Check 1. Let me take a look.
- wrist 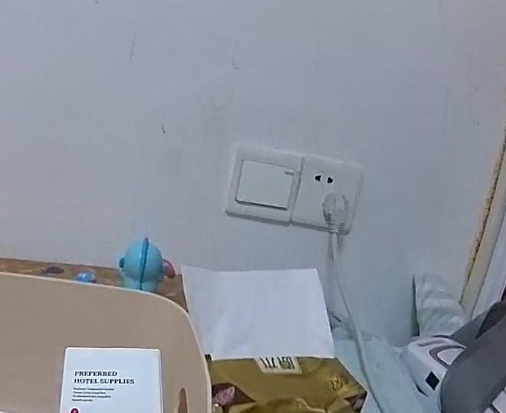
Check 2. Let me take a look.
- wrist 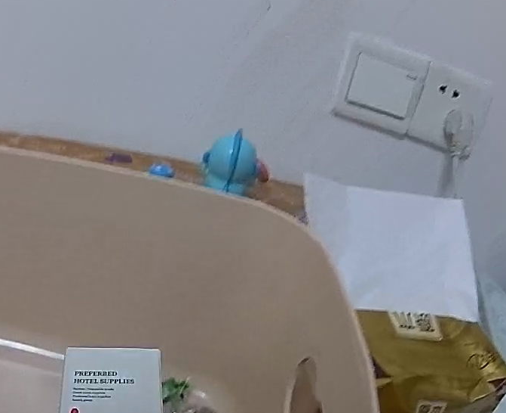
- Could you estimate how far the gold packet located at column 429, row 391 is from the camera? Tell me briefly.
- Around 27.8cm.
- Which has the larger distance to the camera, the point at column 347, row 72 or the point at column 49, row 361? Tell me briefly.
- The point at column 347, row 72 is more distant.
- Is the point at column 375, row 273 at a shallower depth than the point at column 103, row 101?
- Yes.
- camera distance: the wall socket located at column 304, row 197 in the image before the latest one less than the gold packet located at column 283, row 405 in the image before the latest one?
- No.
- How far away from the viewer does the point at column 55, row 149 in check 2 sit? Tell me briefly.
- Depth: 53.8cm.
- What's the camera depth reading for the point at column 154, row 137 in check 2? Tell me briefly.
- Roughly 58.2cm.
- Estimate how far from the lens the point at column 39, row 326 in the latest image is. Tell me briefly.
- About 28.7cm from the camera.
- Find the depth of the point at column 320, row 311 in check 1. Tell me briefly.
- I'd say 46.5cm.
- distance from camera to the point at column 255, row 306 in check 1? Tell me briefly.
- Around 45.1cm.
